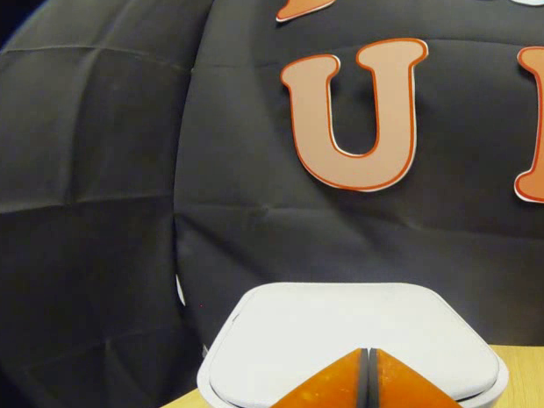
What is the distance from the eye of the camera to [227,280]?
30.17 inches

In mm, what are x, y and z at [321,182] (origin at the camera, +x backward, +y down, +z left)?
(-597, -54, -105)

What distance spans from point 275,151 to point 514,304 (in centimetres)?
65.0

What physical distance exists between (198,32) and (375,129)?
660mm

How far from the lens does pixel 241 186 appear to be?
0.689 meters

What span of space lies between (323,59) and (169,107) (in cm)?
42.4

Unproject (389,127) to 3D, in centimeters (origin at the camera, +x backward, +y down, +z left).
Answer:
(-45.1, -15.8, -19.9)

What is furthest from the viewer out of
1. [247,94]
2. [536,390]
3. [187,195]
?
[187,195]

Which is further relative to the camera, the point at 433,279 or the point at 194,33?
the point at 194,33

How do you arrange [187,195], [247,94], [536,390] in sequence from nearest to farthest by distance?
[536,390], [247,94], [187,195]

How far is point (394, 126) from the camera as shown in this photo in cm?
44.2

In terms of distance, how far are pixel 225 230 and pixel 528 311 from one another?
29.58 inches

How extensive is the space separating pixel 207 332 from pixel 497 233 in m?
0.862

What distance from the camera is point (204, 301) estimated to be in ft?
2.616

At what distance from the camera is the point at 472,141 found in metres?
0.375

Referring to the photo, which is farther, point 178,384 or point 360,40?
point 178,384

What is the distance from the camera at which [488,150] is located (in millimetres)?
358

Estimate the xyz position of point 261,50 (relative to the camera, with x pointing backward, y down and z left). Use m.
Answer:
(-0.644, -0.450, 0.064)

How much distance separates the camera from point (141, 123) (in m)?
0.642

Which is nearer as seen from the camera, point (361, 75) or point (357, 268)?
point (361, 75)

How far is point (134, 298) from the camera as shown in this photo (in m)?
0.652

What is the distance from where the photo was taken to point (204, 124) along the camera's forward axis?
70.7 cm
